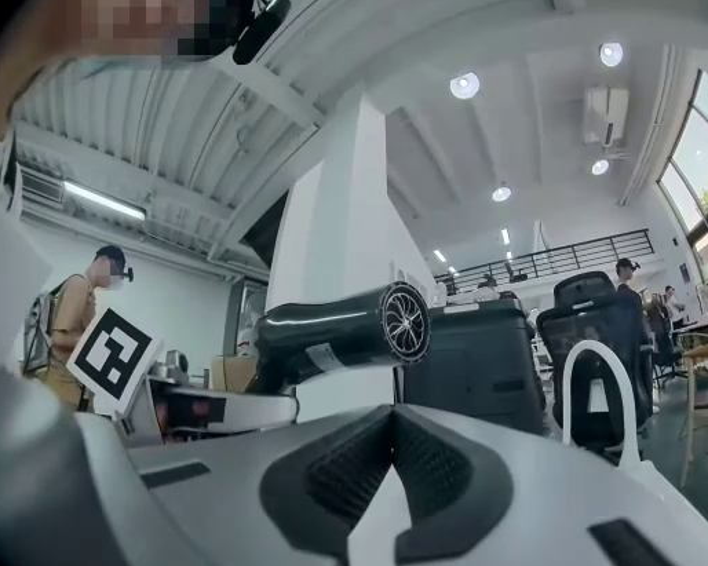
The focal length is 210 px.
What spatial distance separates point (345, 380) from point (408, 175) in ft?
18.774

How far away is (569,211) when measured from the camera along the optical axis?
3.915 metres

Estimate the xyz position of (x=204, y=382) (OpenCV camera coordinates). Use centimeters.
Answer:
(-126.5, 78.0, 147.8)

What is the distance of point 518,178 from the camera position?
14.299ft

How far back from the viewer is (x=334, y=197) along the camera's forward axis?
0.778 meters

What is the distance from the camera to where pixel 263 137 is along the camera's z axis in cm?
163.0

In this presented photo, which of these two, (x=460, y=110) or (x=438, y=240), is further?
(x=438, y=240)

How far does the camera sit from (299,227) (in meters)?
1.702

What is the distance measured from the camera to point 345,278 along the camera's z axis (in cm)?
59.8

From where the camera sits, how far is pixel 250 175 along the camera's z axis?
79.58 inches

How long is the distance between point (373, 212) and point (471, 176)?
219.41 inches

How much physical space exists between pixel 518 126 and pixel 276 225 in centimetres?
531.5

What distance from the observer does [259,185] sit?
6.127 ft

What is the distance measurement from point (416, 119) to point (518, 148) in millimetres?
2572

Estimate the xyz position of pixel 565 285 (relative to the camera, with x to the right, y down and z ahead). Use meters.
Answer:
(0.999, -0.007, 0.692)

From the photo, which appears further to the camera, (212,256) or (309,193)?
(212,256)

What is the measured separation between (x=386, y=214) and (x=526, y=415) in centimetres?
97.1

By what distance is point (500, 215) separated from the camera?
5.335m

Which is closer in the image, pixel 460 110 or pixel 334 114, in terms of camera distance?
pixel 334 114

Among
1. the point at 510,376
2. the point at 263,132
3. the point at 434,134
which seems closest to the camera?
the point at 510,376

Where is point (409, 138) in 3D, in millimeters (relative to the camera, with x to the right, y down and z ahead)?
(1164, -3367, 4207)

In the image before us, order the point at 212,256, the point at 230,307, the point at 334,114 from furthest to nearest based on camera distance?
the point at 212,256
the point at 230,307
the point at 334,114

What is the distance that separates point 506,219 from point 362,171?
21.790 feet
